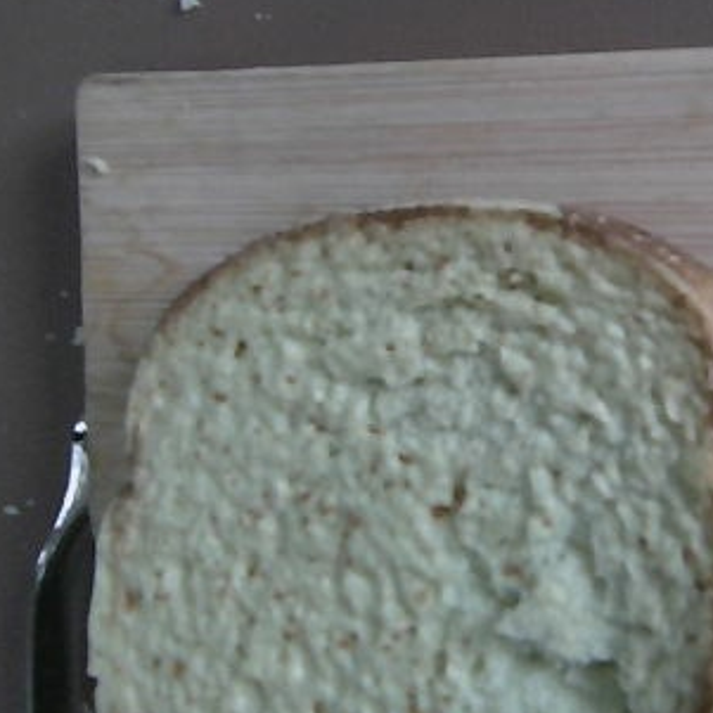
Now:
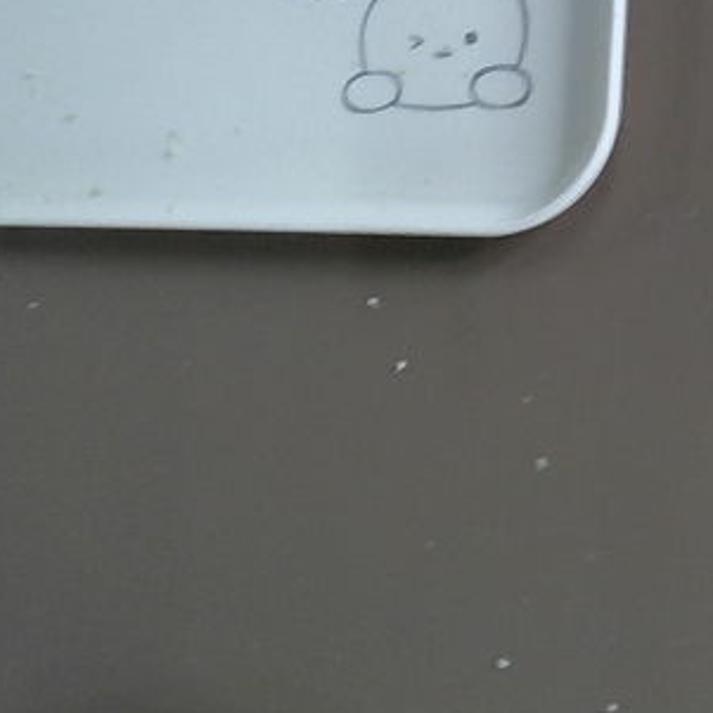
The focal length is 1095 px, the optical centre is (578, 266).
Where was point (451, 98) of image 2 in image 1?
out of view
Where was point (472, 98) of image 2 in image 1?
out of view
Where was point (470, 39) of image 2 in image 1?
out of view
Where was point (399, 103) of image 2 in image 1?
out of view
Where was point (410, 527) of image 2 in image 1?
out of view
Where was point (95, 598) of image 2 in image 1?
out of view
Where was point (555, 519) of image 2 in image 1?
out of view
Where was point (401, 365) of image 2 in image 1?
out of view
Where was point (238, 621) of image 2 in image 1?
out of view
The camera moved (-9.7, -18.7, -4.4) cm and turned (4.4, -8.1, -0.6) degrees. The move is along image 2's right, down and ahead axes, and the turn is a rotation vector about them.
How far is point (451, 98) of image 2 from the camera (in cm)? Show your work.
Match in image 1: out of view, so can't triangulate
Estimated depth ≈ 31.2 cm
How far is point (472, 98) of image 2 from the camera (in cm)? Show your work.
Match in image 1: out of view, so can't triangulate
Estimated depth ≈ 31.0 cm
